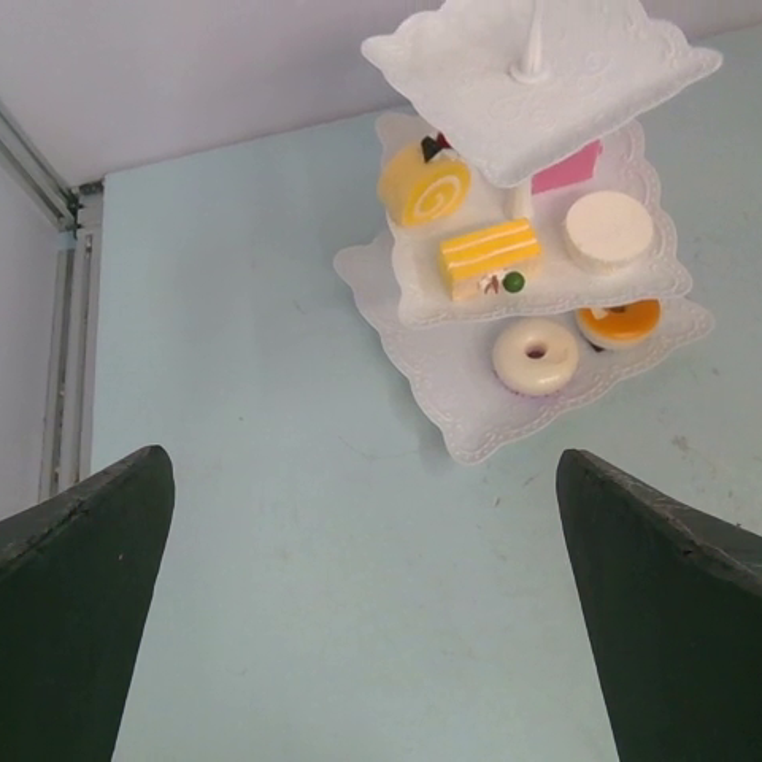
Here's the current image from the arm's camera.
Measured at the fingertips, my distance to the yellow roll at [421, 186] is 0.348 m.
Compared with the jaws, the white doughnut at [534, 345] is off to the right.
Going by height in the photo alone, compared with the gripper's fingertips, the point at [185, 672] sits lower.
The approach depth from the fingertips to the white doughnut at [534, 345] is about 0.297 m.
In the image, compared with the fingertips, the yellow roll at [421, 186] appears higher.
